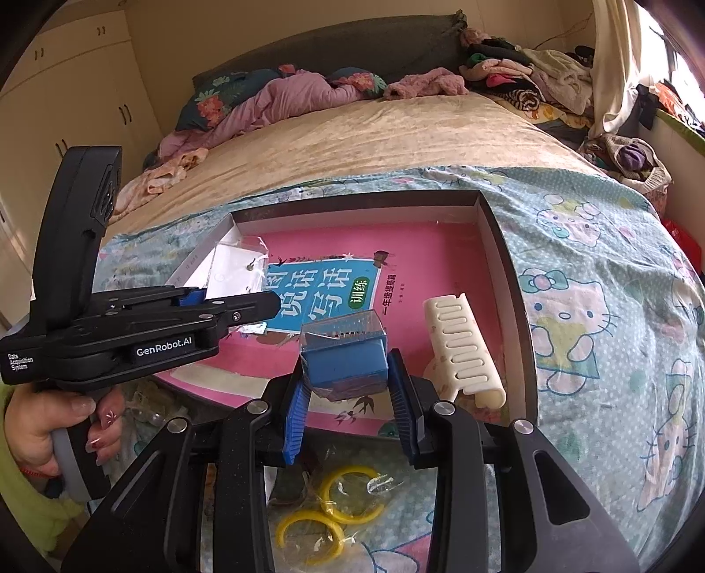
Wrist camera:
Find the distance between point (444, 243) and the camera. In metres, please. 0.243
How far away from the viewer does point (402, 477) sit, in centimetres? 12.3
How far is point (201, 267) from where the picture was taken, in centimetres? 27.7
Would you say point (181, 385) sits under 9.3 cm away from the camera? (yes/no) No
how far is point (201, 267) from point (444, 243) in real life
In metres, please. 0.263
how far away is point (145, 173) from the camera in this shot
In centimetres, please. 87.0
